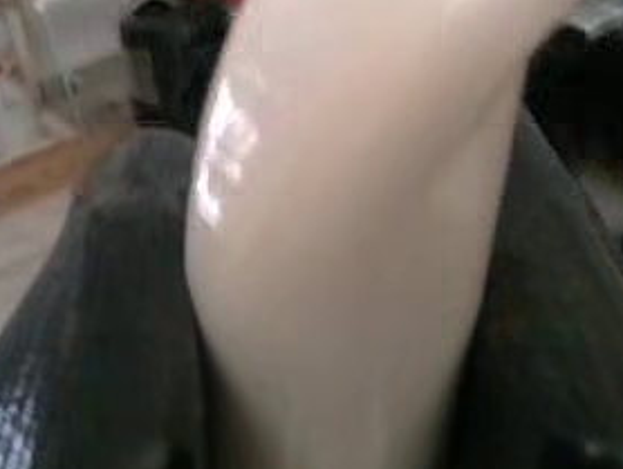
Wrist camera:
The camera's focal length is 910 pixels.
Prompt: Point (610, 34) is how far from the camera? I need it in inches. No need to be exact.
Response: 43 in

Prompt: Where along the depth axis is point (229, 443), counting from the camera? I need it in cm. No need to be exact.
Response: 7 cm

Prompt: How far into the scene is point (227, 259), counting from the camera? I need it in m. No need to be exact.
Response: 0.06 m

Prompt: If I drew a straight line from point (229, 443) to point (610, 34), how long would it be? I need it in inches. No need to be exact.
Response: 43 in

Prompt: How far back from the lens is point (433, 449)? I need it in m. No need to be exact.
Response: 0.08 m

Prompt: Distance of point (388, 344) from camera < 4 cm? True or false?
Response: false

